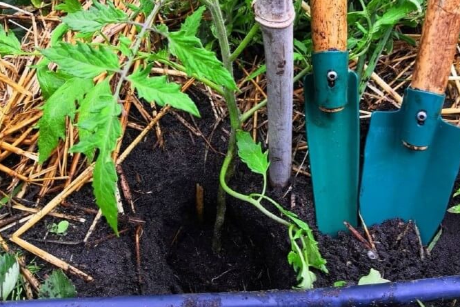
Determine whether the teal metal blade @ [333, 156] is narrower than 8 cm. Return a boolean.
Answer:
true
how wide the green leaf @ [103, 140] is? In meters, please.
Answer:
I'd put it at 0.028 m.
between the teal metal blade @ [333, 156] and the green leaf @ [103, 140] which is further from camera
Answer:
Looks like the teal metal blade.
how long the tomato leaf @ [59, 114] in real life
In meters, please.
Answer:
Around 0.058 m long.
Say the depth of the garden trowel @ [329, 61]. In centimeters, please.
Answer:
About 61.6 cm.
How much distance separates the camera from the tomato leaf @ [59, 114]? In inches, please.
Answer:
I'd say 21.2 in.
